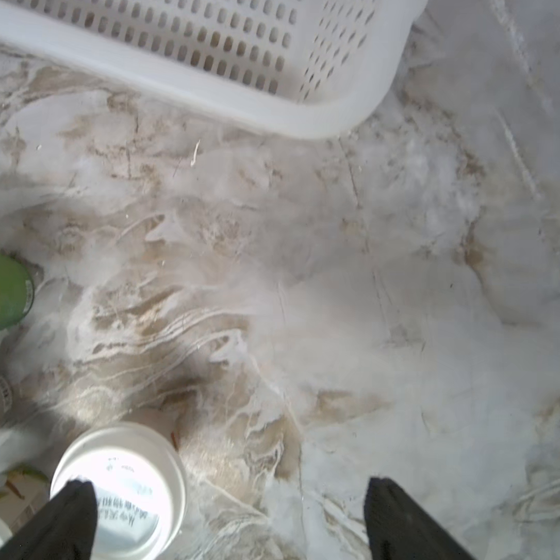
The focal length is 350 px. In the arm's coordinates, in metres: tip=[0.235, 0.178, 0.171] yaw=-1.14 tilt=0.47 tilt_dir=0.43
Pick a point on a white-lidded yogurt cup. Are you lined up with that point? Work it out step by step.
White-lidded yogurt cup: at (124, 457)
Where the gripper would land: (233, 376)
Offset right in the image ≈ -0.055 m
Offset up in the image ≈ -0.024 m
Image right, in the arm's axes = (cos(yaw), sin(yaw)) = (cos(-1.14), sin(-1.14)) = (0.418, -0.909)
Image up, in the arm's axes = (-sin(yaw), cos(yaw)) = (0.909, 0.418)
Move = offset right * image right + offset up * image up = -0.055 * (0.418, -0.909) + (-0.024) * (0.909, 0.418) = (-0.045, 0.040) m
Target = tip + move = (0.235, 0.178) + (-0.045, 0.040) = (0.190, 0.218) m
Distance to move = sqrt((-0.045)^2 + 0.040^2) = 0.060 m
Lined up (within 0.02 m)? 0.060 >= 0.02, so no
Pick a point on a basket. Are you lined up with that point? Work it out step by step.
Basket: at (276, 61)
Where the gripper would land: (233, 376)
Offset right in the image ≈ 0.027 m
Offset up in the image ≈ 0.208 m
Image right, in the arm's axes = (cos(yaw), sin(yaw)) = (cos(-1.14), sin(-1.14)) = (0.418, -0.909)
Image up, in the arm's axes = (-sin(yaw), cos(yaw)) = (0.909, 0.418)
Move = offset right * image right + offset up * image up = 0.027 * (0.418, -0.909) + 0.208 * (0.909, 0.418) = (0.200, 0.062) m
Target = tip + move = (0.235, 0.178) + (0.200, 0.062) = (0.435, 0.240) m
Distance to move = sqrt(0.200^2 + 0.062^2) = 0.209 m
Lined up (within 0.02 m)? 0.209 >= 0.02, so no
